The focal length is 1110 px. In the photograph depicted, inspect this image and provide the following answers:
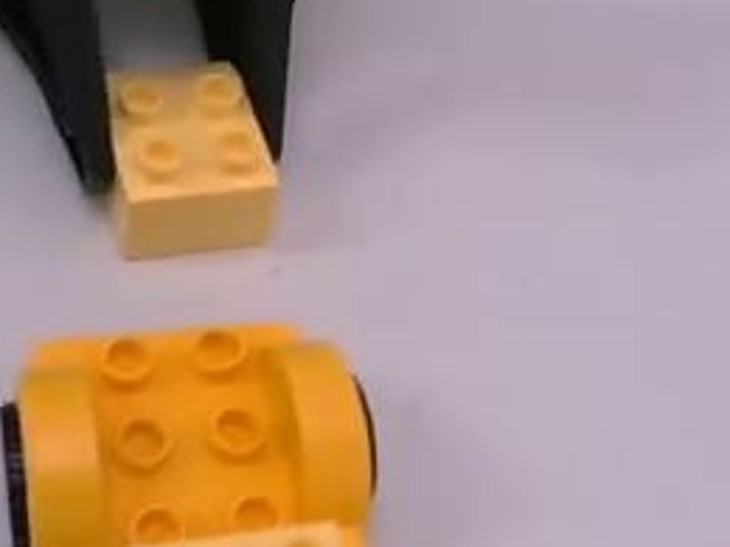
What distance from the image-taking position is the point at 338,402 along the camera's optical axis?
7.10 inches

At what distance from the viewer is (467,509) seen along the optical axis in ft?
0.697

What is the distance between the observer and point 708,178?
281mm

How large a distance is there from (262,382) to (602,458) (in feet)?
0.246

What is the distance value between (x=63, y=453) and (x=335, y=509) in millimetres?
45

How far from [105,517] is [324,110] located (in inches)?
5.18

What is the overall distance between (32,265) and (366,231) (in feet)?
0.241

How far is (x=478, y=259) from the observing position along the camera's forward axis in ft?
0.818

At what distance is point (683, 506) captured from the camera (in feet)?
0.733

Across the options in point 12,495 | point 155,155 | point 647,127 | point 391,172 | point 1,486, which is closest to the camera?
point 12,495

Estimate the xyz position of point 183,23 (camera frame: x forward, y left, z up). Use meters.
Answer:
(0.275, 0.046, 0.063)

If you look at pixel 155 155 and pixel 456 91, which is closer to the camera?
pixel 155 155

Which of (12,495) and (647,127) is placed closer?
(12,495)

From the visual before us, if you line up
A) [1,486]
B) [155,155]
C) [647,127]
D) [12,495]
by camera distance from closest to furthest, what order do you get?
[12,495], [1,486], [155,155], [647,127]

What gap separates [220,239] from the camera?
0.231m

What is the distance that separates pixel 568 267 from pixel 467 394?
0.044 meters

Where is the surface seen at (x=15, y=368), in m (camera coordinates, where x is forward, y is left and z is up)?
(0.207, 0.068, -0.019)

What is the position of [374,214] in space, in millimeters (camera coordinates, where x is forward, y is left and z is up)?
(251, -2, 13)

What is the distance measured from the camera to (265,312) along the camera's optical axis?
8.98 inches

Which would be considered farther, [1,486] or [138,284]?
[138,284]

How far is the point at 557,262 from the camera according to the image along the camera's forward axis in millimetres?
254

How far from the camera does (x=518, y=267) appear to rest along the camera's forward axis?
0.251m

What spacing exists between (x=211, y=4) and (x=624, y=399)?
12.8 centimetres
